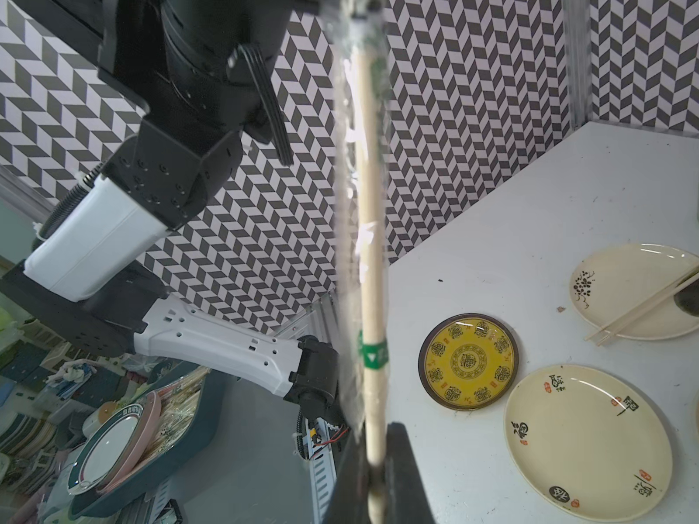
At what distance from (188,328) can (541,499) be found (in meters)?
0.440

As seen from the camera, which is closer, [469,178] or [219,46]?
[219,46]

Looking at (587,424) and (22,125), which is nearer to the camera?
(587,424)

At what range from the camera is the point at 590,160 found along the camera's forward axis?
0.596 meters

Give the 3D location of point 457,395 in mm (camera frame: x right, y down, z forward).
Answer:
(156, 180, 411)

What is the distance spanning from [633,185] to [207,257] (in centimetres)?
81.8

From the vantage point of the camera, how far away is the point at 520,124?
644 mm

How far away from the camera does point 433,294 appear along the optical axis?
562 mm

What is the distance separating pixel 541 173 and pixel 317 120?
496 mm

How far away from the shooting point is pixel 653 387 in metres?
0.314

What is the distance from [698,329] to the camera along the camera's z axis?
32.5cm

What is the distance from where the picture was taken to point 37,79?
43.8 centimetres

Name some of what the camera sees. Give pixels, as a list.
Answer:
- disposable chopsticks [372, 398]
- packaging [346, 228]

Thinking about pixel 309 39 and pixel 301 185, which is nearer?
pixel 309 39

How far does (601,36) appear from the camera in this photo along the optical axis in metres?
0.559

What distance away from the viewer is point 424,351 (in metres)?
0.478

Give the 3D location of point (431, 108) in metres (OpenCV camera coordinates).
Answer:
(0.164, -0.281, 0.584)

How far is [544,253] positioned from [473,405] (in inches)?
11.23
